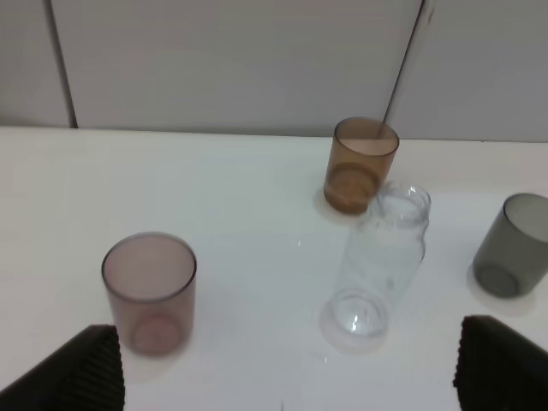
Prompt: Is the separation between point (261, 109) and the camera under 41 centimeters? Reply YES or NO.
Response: NO

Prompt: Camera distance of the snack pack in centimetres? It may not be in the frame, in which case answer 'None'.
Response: None

